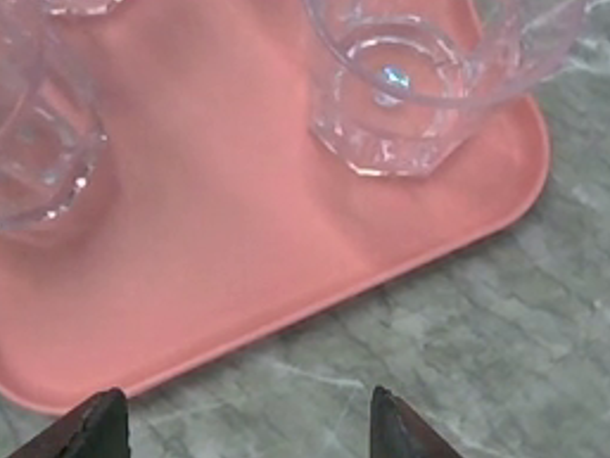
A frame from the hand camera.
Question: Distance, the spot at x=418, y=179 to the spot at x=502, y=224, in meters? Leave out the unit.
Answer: 0.035

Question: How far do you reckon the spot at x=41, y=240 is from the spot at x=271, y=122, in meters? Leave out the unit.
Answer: 0.095

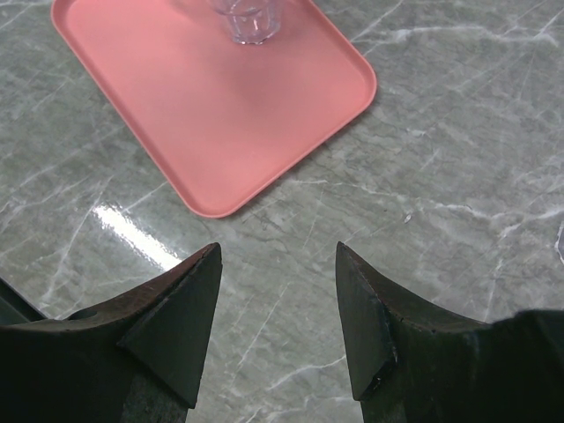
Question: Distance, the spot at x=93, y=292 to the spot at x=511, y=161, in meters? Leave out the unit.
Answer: 0.418

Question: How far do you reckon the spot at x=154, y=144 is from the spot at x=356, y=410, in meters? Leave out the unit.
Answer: 0.313

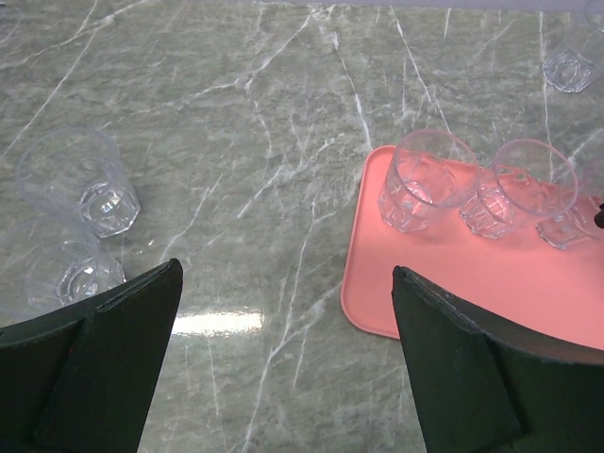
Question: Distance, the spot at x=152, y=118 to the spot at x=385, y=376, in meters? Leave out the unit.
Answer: 0.391

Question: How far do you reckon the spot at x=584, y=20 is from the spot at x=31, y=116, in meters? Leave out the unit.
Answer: 0.782

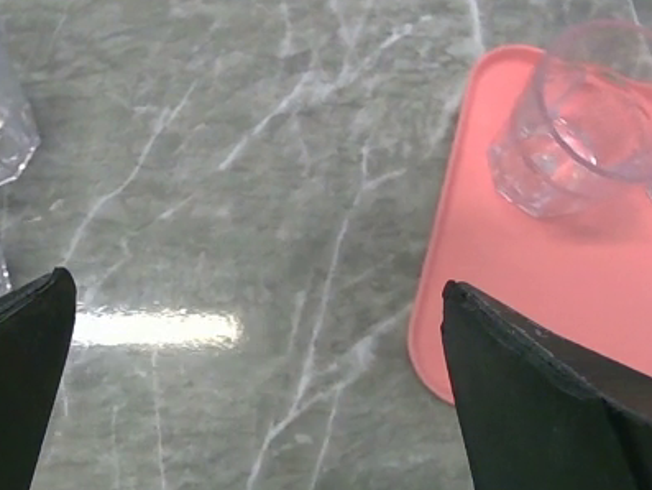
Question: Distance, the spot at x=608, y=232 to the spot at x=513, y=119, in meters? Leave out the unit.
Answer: 0.099

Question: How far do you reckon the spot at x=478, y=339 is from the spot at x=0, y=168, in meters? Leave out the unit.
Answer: 0.318

